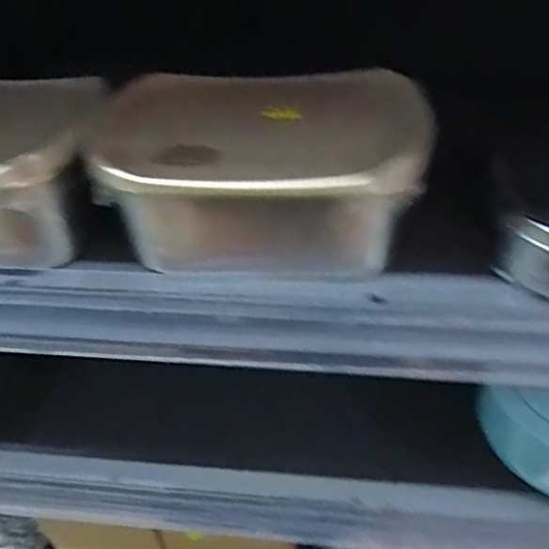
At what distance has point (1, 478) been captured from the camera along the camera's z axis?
492mm

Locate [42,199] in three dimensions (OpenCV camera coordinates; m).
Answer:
(-0.129, -0.042, 0.304)

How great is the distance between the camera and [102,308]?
0.328 m

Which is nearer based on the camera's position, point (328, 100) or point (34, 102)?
point (328, 100)

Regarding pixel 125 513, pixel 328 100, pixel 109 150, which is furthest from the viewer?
pixel 125 513

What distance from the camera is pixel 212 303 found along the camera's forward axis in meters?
0.323

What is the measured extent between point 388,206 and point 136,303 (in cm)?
15.7

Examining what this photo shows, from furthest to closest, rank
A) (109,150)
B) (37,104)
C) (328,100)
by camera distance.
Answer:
(37,104), (328,100), (109,150)

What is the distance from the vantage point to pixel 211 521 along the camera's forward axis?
48.1 centimetres

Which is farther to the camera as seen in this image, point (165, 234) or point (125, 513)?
point (125, 513)

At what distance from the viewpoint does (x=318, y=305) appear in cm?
31.9

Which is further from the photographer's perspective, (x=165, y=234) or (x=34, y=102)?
(x=34, y=102)

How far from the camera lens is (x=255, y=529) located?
0.476m

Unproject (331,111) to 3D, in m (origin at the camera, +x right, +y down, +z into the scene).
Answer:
(0.034, -0.097, 0.326)

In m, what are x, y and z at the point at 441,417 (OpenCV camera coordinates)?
(0.173, 0.148, 0.567)

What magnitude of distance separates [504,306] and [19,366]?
1.459 ft

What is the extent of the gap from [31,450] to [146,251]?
31.5 cm

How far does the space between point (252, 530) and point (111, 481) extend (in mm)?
133

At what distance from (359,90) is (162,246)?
5.79 inches

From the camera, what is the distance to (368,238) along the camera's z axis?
310mm

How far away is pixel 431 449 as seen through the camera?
1.854ft

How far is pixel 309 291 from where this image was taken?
32.0 cm
